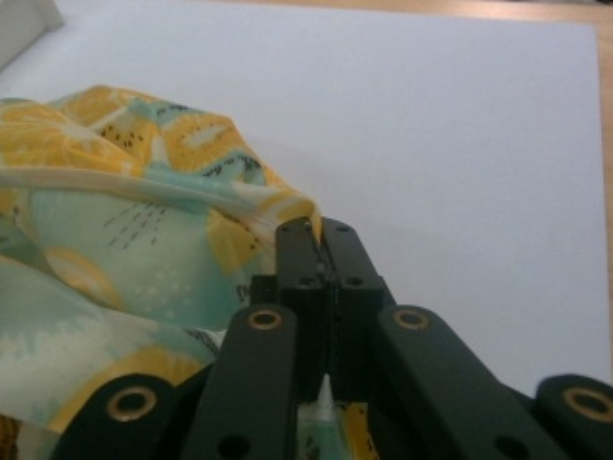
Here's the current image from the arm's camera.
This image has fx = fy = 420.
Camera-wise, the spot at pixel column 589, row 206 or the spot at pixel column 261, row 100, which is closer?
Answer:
spot at pixel column 589, row 206
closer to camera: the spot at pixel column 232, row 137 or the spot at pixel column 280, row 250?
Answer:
spot at pixel column 280, row 250
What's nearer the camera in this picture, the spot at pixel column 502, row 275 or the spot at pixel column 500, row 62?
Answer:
spot at pixel column 502, row 275
